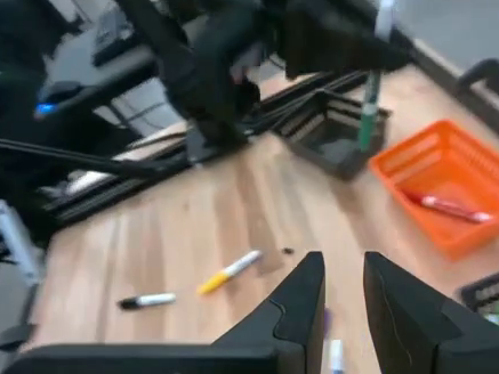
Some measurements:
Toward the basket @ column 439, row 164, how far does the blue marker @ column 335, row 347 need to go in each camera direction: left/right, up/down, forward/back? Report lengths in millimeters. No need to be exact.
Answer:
Right 140 mm, then up 193 mm, then forward 99 mm
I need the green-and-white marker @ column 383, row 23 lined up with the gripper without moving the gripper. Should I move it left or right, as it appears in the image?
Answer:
Left
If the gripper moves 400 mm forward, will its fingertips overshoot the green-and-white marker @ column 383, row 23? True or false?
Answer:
True
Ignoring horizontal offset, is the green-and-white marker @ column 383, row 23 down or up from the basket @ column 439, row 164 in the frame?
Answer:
Up
